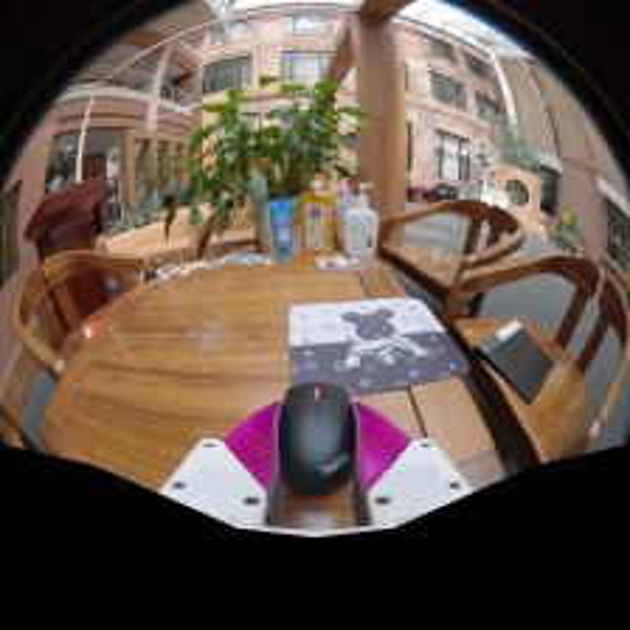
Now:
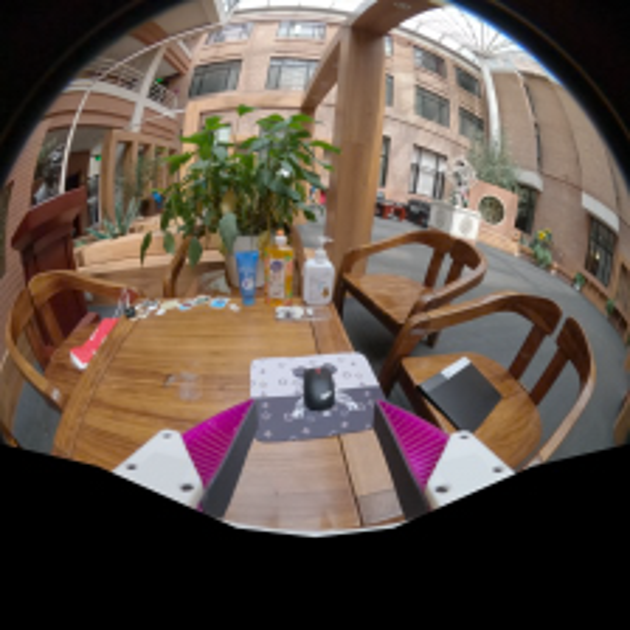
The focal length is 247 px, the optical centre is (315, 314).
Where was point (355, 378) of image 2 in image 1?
[417, 322]
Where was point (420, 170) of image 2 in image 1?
[444, 153]
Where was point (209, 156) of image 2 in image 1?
[233, 124]
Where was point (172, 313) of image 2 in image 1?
[198, 272]
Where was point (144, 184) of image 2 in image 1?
[167, 179]
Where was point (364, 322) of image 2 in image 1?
hidden
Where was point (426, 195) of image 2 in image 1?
[452, 178]
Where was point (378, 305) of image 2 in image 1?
[421, 270]
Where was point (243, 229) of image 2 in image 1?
[273, 194]
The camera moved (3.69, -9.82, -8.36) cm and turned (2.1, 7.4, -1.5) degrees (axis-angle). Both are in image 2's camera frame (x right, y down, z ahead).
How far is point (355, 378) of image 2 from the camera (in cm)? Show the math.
Same point in image 1: (417, 322)
Lens distortion: too large to triangulate
Depth ≈ 49.2 cm
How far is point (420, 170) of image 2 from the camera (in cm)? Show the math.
Same point in image 1: (444, 153)
Lens distortion: too large to triangulate
Depth ≈ 602.0 cm
